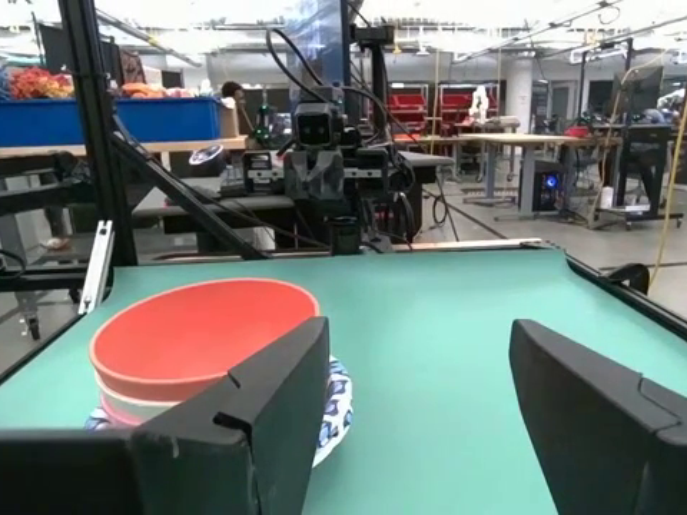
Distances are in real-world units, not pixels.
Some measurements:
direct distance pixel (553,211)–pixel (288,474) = 5.94 m
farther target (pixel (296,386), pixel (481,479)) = pixel (481,479)
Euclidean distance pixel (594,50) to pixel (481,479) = 6.38 m
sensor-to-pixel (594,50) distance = 5.34 m
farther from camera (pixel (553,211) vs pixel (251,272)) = pixel (553,211)
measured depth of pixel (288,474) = 0.08 m
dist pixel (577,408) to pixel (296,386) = 0.05 m
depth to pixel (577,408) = 0.07 m
